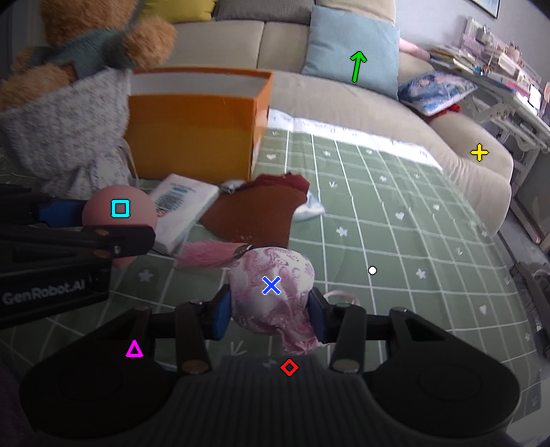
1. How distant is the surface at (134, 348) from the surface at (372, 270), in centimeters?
23.3 cm
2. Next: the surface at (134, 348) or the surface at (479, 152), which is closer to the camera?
The surface at (134, 348)
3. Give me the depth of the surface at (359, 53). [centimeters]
86.9 cm
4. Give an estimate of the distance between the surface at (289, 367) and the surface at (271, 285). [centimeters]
7.1 cm
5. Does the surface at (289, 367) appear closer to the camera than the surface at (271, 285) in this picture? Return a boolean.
True
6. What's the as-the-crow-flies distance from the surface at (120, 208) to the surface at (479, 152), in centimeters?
98.2 cm
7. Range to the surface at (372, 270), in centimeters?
24.7 cm
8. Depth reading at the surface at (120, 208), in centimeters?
13.3 cm
